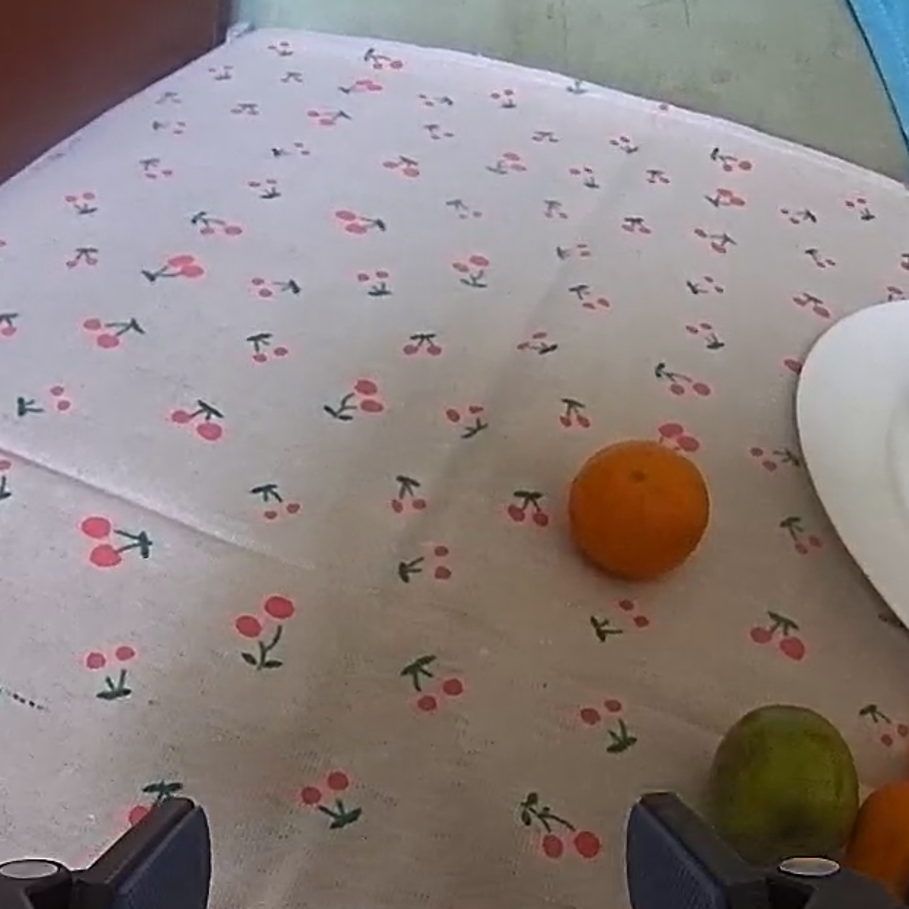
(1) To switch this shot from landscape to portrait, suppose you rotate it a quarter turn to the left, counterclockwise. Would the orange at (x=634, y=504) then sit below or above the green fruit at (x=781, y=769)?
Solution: below
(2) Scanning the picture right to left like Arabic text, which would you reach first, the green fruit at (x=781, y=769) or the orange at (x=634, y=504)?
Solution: the green fruit
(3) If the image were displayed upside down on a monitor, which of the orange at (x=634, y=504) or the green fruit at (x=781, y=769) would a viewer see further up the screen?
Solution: the green fruit
